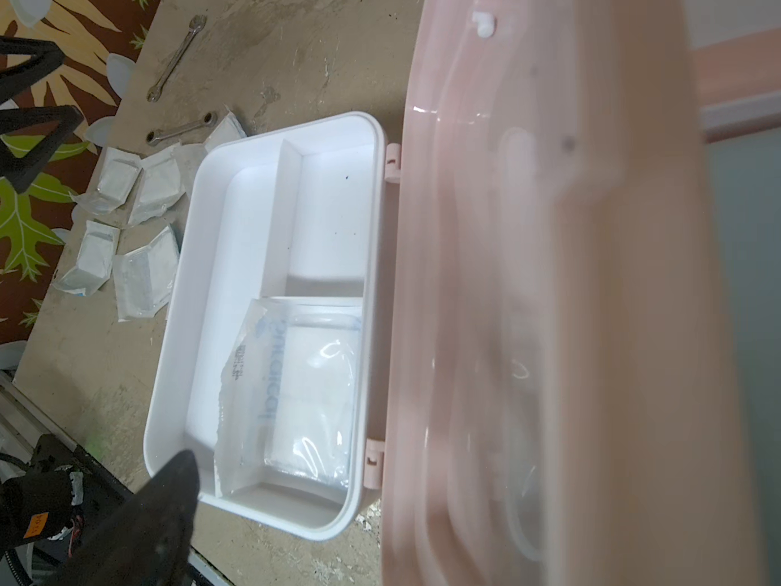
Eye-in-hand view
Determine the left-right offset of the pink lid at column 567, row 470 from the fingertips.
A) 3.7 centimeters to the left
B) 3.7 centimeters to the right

B) 3.7 centimeters to the right

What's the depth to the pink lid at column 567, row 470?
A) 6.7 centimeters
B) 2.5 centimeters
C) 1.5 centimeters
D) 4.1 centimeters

A) 6.7 centimeters

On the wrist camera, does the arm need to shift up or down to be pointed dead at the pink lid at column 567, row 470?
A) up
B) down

A) up

